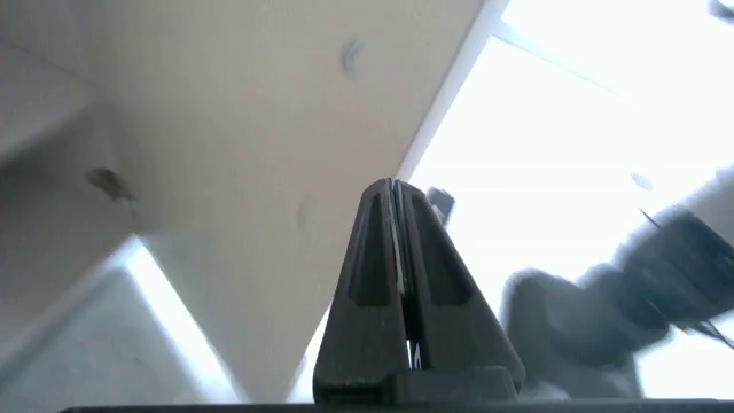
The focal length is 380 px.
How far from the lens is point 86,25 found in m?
0.401

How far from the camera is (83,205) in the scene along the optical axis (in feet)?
2.084

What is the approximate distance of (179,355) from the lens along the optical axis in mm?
680

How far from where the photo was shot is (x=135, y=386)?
62.6 centimetres

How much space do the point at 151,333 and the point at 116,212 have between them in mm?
232

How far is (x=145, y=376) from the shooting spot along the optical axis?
2.070 feet

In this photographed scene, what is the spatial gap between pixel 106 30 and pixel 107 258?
39.4cm

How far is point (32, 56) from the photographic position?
1.459 feet

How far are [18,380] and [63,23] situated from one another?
53.5 centimetres

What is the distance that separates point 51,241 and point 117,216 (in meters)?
0.101

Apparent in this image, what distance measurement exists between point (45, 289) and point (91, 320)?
0.408 ft

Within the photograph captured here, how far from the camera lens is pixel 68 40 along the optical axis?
1.391 feet

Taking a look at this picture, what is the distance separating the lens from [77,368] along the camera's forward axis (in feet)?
1.958

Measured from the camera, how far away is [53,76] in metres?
0.445

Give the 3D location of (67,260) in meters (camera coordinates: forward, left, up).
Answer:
(0.577, 0.480, -0.080)

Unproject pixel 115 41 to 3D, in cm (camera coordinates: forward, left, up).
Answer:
(39.5, 27.5, 18.4)

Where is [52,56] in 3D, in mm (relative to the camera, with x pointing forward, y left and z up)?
(444, 388, 189)
